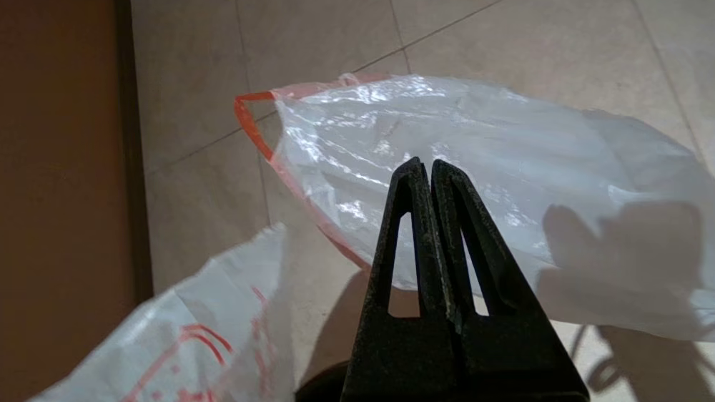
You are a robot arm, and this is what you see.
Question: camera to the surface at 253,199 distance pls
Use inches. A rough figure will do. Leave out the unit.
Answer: 32

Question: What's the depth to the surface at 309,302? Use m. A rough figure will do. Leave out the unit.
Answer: 0.72

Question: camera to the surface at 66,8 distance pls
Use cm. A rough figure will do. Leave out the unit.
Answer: 95

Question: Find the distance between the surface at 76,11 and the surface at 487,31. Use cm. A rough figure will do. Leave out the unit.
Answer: 84

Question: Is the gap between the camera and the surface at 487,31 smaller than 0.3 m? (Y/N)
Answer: N.

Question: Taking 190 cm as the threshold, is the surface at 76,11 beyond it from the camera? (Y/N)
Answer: N.

